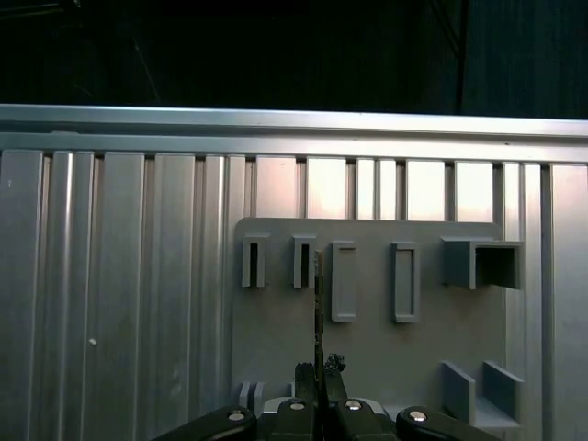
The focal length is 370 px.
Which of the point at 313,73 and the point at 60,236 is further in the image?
the point at 313,73

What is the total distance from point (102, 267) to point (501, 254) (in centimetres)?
29.6

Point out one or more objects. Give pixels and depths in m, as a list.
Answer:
- grey fixture plate (277, 322): 0.274 m

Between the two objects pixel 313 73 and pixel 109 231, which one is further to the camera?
pixel 313 73

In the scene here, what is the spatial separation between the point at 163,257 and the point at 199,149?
88 millimetres

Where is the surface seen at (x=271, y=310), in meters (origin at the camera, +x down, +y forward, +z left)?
(0.064, 0.274, 0.016)

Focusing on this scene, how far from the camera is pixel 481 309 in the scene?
0.915 feet

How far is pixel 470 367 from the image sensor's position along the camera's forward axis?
27.6cm

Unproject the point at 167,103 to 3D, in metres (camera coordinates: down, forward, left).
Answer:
(-0.360, 1.069, 0.369)

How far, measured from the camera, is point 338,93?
3.559ft

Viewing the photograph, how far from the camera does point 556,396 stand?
0.28 meters

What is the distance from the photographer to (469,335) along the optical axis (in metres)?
0.28

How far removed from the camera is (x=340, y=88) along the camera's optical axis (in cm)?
108.6

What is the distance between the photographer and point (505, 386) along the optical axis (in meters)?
0.25

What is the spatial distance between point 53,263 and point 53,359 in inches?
2.88

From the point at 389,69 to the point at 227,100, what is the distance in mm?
495

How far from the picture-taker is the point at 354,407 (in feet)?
0.38
